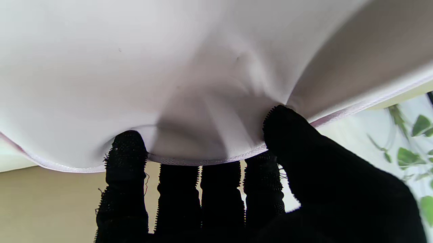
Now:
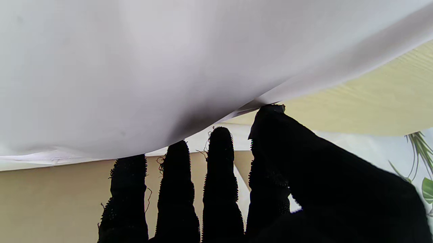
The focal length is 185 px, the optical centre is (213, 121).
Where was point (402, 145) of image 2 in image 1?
[380, 118]
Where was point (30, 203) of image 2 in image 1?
[12, 204]
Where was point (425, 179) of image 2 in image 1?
[400, 148]
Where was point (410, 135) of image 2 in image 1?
[388, 108]
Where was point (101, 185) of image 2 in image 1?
[83, 181]
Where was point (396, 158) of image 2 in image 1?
[374, 130]
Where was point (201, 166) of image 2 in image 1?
hidden
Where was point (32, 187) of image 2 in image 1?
[13, 189]
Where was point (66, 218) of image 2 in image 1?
[50, 215]
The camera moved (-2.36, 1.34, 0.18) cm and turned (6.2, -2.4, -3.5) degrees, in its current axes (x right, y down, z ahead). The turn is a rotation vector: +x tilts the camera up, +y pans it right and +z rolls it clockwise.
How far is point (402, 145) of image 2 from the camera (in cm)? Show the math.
Same point in image 1: (380, 118)
Lens distortion: small
Without the rotation = (380, 118) rotated by (-6.2, 2.4, 3.5) degrees = (395, 149)
Parallax in x = 395 − 402 = -7 px, too small to triangulate
Depth ≈ 65.0 cm
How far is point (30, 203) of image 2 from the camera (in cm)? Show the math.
Same point in image 1: (12, 204)
Lens distortion: too large to triangulate
Depth ≈ 22.1 cm
